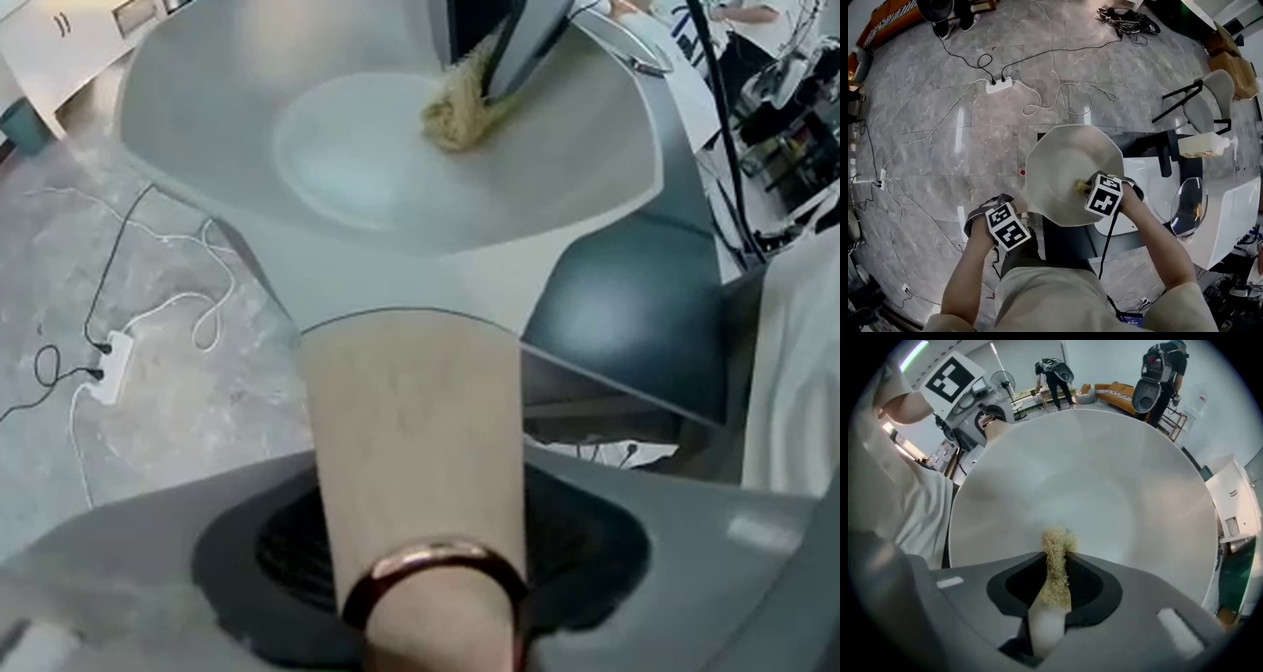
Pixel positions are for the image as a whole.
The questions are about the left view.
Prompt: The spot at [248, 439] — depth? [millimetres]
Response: approximately 853 mm

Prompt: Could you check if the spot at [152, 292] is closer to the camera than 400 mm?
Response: no

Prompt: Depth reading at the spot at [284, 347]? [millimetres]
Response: approximately 932 mm

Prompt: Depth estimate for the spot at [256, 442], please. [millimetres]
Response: approximately 855 mm

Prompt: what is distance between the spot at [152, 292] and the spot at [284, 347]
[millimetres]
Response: approximately 520 mm

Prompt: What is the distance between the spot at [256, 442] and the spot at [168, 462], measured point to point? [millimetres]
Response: approximately 293 mm

